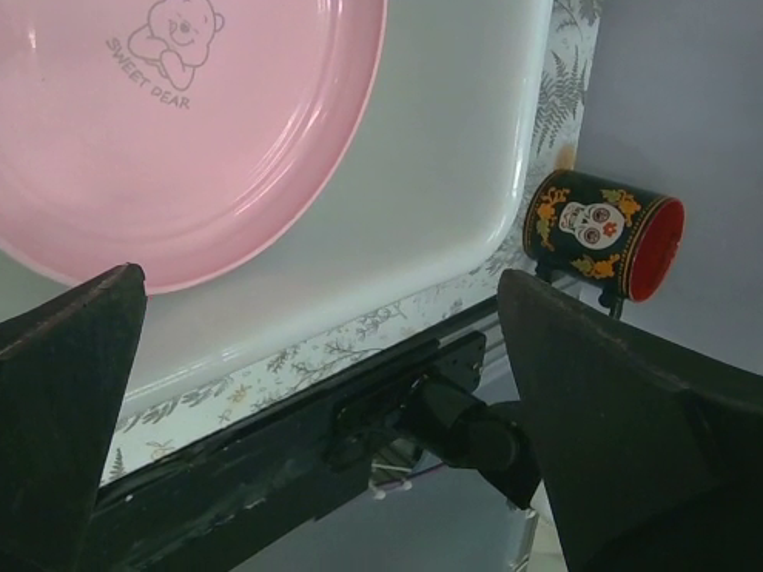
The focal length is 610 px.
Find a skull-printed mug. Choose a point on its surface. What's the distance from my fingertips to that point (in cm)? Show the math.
Where the fingertips would meet: at (319, 281), depth ≈ 14.9 cm
Skull-printed mug: at (609, 233), depth ≈ 53.9 cm
Ahead = object depth − fingertip depth = 53.9 − 14.9 = 39.0 cm
Right of the fingertips ≈ 25.6 cm
Down from the fingertips ≈ 0.5 cm
Total distance = √(ahead² + right² + down²) = √(39.0² + 25.6² + 0.5²) = 46.7 cm
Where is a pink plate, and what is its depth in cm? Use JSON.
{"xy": [141, 16], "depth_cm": 21.7}
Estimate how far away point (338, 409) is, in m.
0.493
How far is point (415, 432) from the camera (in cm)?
52.7
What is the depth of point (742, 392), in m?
0.072
